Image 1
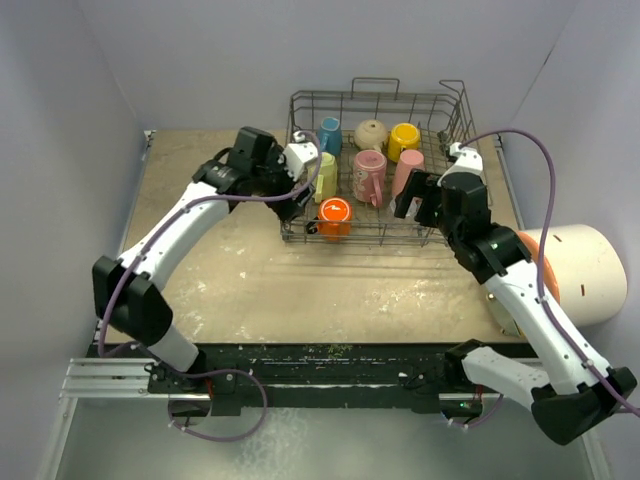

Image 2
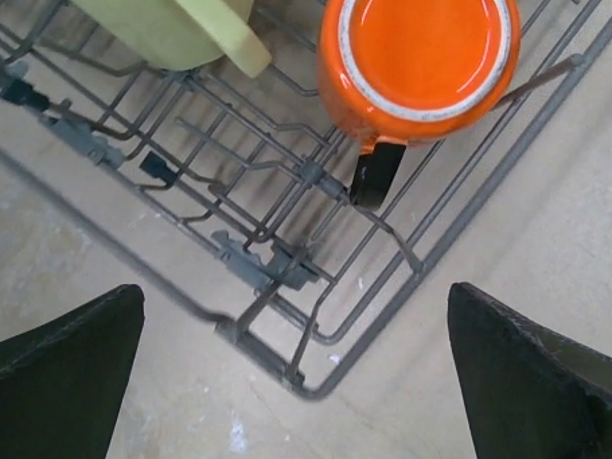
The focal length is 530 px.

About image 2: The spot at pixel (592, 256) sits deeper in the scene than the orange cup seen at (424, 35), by 12.6 centimetres.
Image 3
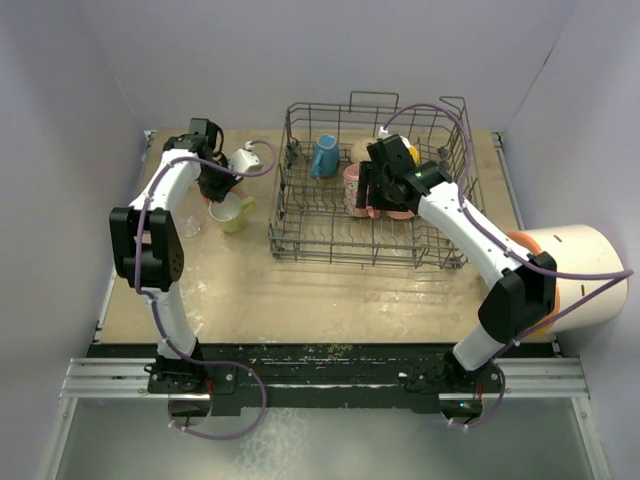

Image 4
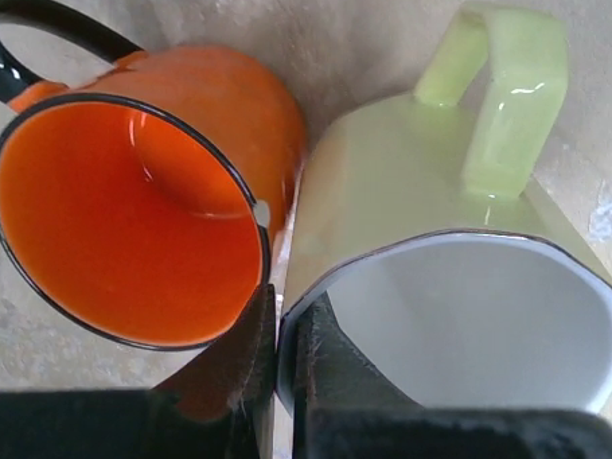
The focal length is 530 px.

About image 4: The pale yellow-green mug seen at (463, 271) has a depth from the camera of 16.7 centimetres.
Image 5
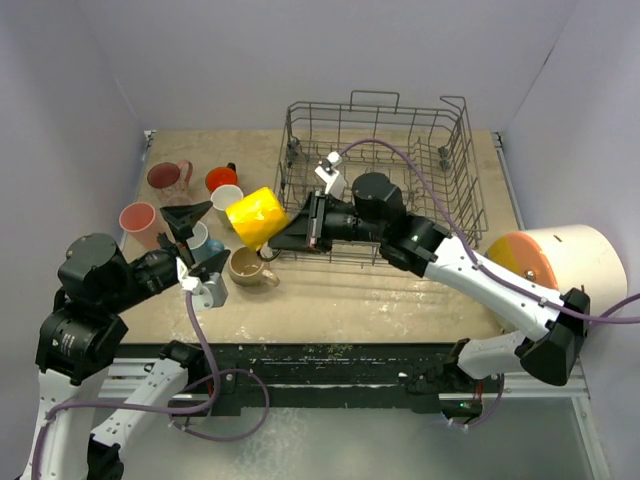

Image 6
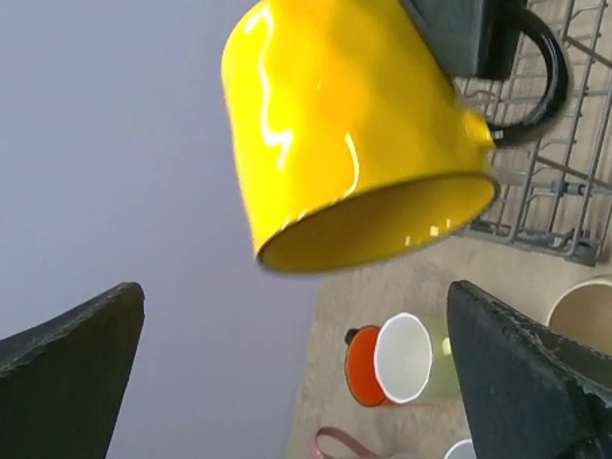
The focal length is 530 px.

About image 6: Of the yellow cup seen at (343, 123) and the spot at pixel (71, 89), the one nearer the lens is the yellow cup seen at (343, 123).
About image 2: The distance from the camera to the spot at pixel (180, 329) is 36.3 centimetres.
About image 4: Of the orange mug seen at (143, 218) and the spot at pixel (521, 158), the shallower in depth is the spot at pixel (521, 158).
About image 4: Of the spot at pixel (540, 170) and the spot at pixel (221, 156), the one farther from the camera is the spot at pixel (540, 170).
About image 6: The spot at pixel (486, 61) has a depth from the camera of 15.9 centimetres.
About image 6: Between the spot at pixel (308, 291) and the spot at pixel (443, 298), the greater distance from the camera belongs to the spot at pixel (308, 291).
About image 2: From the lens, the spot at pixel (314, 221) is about 34.2 centimetres away.
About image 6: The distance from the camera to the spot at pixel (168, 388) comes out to 76.6 centimetres.
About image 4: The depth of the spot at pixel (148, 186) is 22.9 centimetres.
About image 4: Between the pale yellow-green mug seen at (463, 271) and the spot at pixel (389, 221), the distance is 6.7 centimetres.
